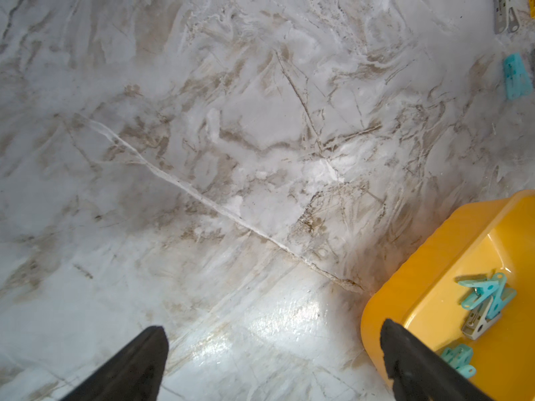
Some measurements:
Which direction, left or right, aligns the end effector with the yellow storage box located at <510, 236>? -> Right
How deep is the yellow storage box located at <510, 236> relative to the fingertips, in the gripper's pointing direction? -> 17.2 cm
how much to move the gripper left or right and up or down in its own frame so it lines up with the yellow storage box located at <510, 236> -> 29.3 cm right, 6.7 cm down
